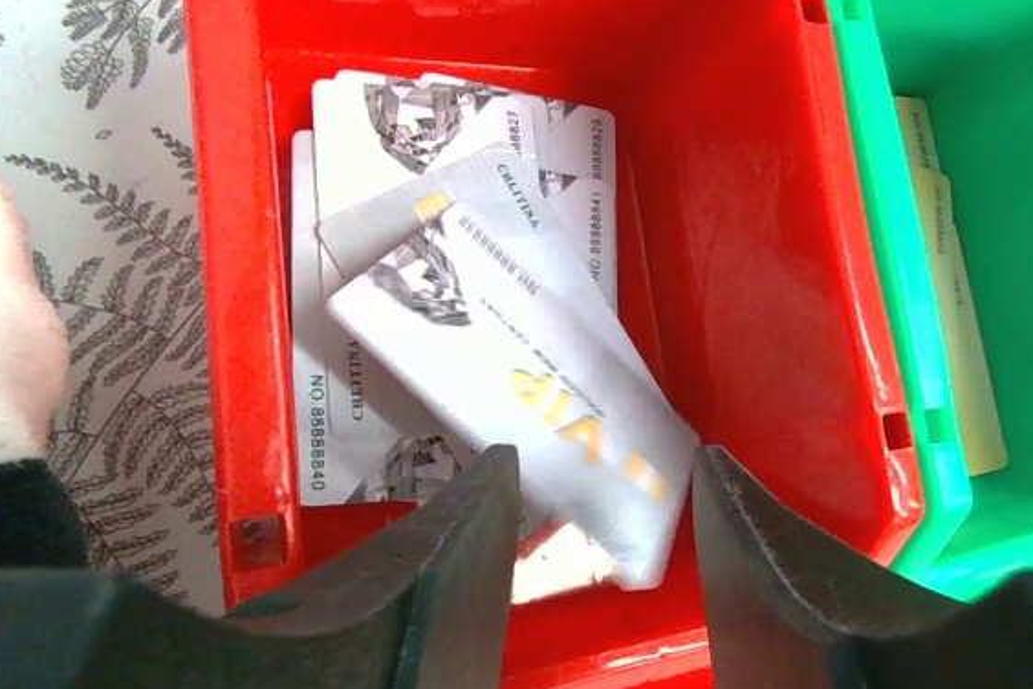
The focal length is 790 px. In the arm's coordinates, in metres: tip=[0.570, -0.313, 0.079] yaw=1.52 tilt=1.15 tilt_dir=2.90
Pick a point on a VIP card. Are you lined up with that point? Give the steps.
VIP card: pixel (519, 345)
Where the gripper would land if lowered straight down: (568, 463)
Offset right in the picture ~ -0.011 m
Offset up in the picture ~ 0.025 m
Picture right, in the arm's axes = (cos(yaw), sin(yaw)) = (cos(1.52), sin(1.52)) = (0.051, 0.999)
Picture up, in the arm's axes = (-sin(yaw), cos(yaw)) = (-0.999, 0.051)
Move = offset right * picture right + offset up * picture up = -0.011 * (0.051, 0.999) + 0.025 * (-0.999, 0.051) = (-0.026, -0.010) m
Goal = tip + move = (0.570, -0.313) + (-0.026, -0.010) = (0.544, -0.323) m
Length of the move = sqrt((-0.026)**2 + (-0.010)**2) = 0.028 m
Lined up (within 0.02 m)? 0.028 >= 0.02, so no
